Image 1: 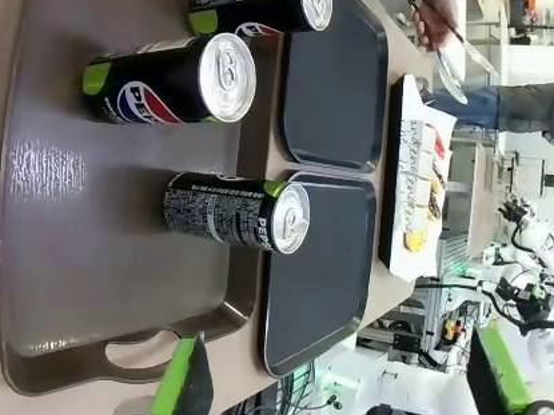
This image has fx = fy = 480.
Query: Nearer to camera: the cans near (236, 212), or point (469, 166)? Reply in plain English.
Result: That would be the cans near (236, 212).
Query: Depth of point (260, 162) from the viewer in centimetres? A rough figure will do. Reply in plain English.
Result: I'd say 49 cm.
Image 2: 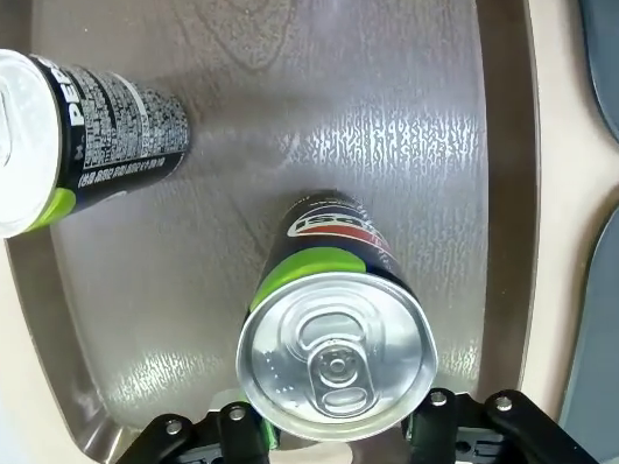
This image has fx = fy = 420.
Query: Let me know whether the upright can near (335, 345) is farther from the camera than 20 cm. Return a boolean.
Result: False
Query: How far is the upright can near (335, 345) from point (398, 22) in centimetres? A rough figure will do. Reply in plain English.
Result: It's about 16 cm.
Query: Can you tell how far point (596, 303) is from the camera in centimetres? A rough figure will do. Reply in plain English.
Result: Looks like 23 cm.
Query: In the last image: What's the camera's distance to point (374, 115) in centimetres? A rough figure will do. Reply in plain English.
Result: Depth: 20 cm.
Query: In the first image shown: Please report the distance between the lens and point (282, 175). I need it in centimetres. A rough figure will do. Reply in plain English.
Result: 57 cm or so.
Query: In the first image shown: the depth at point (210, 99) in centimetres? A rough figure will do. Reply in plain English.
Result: I'd say 26 cm.
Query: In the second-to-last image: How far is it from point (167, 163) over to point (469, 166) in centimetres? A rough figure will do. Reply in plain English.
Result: It comes to 237 cm.
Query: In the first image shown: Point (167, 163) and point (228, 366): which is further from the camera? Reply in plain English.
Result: Point (228, 366) is the more distant one.
